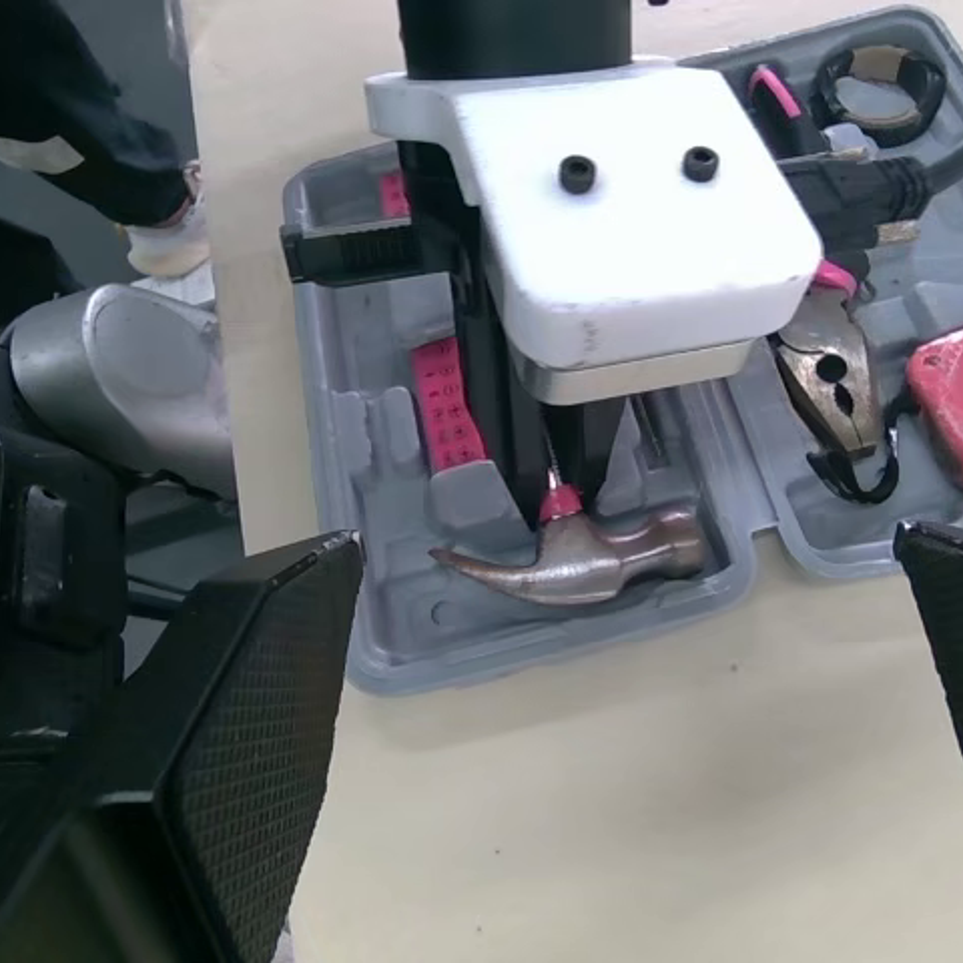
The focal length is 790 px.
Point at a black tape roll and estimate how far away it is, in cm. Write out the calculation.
Pixel: (879, 65)
Opposite edges: (819, 71), (936, 112)
Size in the image = √((936 - 819)² + (112 - 71)²) = 124 px
Actual size ≈ 4.3 cm
Distance = focal length · actual size / size in the image = 790 · 4.3 / 124 = 27.4 cm
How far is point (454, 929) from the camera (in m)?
0.198
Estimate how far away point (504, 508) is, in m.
0.227
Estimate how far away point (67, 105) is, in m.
0.902
